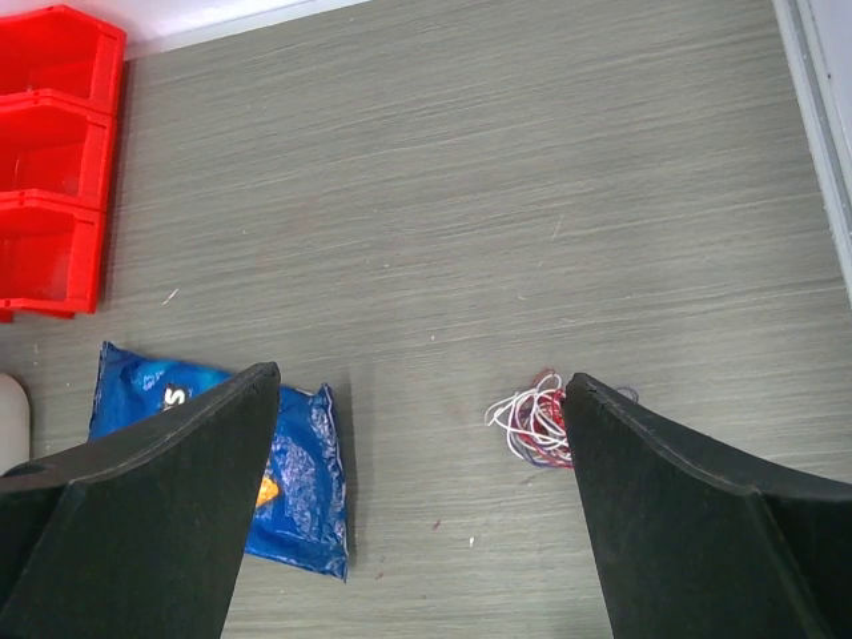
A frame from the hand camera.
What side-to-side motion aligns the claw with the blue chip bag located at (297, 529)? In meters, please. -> Left: 0.121m
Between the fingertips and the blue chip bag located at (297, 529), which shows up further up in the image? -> The fingertips
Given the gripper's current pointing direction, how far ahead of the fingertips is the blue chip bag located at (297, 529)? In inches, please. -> ~3.2in
